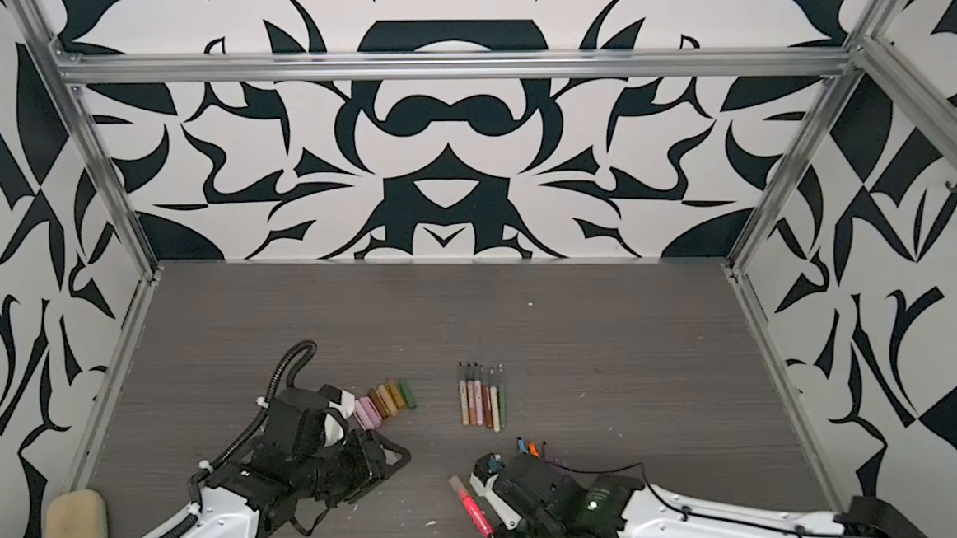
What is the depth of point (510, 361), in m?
1.081
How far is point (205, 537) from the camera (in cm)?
54.3
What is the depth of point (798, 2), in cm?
89.6
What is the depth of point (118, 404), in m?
1.074
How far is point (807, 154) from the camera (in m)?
1.055
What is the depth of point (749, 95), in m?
1.016
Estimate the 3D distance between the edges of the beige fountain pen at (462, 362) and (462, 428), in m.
0.117
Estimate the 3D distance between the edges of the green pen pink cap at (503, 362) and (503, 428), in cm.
11.6
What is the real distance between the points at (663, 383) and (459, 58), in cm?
62.1
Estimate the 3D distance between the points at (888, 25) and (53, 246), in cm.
127.1
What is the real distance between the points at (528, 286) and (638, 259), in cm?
23.4
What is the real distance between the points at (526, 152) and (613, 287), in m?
0.343
